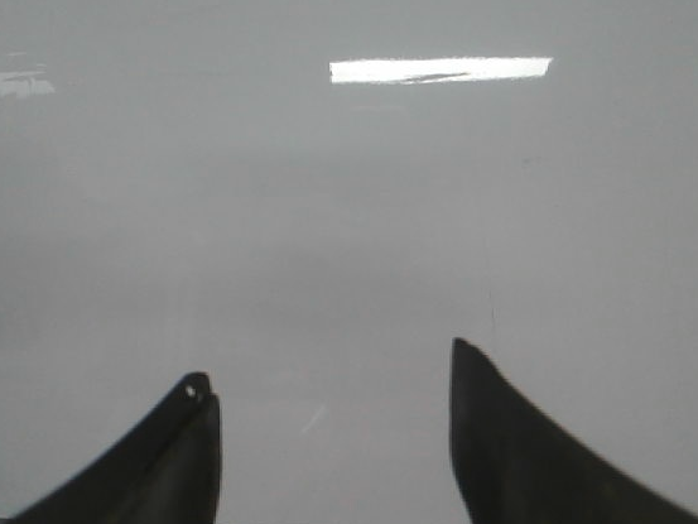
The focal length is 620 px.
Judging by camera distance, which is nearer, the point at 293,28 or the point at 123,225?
the point at 293,28

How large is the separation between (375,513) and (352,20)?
1.005 feet

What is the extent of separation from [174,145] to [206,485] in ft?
0.979

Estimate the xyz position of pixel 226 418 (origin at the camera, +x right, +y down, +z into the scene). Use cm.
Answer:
(-8.0, 10.2, 40.6)

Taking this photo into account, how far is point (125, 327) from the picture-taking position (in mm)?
398

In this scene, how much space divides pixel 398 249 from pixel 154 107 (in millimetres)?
168

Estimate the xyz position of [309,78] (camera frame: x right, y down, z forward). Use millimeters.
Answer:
(-23, -106, 356)

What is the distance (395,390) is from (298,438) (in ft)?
0.235

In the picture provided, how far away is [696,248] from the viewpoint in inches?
14.31

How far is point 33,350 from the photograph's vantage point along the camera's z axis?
40.6 cm

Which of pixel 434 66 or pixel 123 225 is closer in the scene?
pixel 434 66

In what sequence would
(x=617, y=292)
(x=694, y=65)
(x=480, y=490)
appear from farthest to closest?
(x=617, y=292)
(x=694, y=65)
(x=480, y=490)

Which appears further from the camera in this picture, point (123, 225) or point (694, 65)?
point (123, 225)

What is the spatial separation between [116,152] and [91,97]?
35mm

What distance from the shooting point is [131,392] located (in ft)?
1.334

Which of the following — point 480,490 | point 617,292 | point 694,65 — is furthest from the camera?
point 617,292

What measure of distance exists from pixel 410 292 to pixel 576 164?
11.9 cm

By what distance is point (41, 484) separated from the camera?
42.9 cm

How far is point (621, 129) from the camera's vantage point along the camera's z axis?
0.351 meters

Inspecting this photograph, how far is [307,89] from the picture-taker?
35.7 centimetres

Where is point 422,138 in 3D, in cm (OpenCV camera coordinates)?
(4.2, -7.1, 35.8)

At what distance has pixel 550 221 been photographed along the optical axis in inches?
14.35

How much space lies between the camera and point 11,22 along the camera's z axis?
0.361 meters
